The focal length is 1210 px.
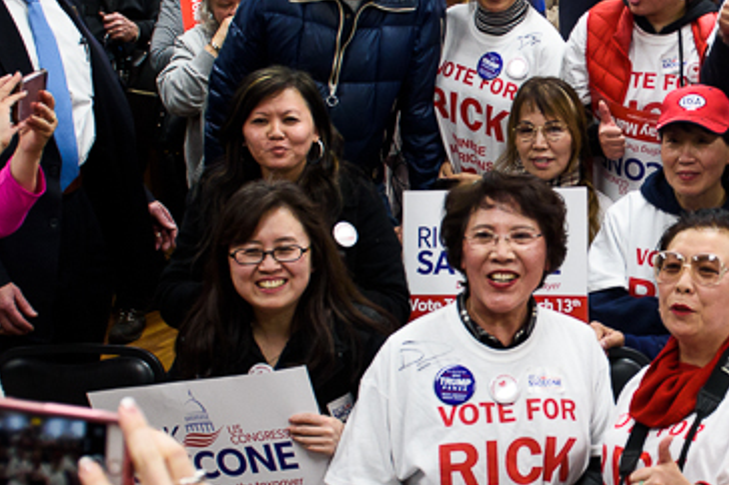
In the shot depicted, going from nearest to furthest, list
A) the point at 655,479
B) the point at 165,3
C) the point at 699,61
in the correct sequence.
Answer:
the point at 655,479
the point at 699,61
the point at 165,3

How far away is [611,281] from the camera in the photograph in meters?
3.27

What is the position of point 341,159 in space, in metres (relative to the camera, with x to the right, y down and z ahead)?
(-0.06, -0.23, 3.48)

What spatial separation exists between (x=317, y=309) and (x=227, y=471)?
16.5 inches

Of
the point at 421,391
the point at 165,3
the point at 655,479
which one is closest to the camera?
the point at 655,479

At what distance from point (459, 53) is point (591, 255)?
917 millimetres

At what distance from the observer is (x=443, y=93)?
3.95 meters

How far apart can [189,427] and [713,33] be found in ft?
6.01

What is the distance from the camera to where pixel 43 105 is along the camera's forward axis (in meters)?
2.90

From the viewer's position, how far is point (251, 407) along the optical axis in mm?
2636

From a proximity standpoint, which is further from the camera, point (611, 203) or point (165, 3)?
point (165, 3)

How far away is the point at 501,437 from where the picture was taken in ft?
8.12

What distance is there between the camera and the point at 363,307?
9.47 ft

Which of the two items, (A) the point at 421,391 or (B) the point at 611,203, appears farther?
(B) the point at 611,203

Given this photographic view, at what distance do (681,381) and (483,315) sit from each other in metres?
0.46

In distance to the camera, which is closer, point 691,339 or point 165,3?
point 691,339

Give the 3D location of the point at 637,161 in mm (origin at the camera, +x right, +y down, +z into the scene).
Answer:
(826, -247, 3602)

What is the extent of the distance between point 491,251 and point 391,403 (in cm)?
38

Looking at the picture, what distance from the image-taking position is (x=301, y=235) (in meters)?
2.80

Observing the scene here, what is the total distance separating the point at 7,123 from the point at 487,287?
3.79 feet

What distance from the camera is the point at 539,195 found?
2.64 meters

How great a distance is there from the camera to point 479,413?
248 cm

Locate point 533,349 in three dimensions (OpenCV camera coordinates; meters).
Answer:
(0.36, 0.23, 2.53)
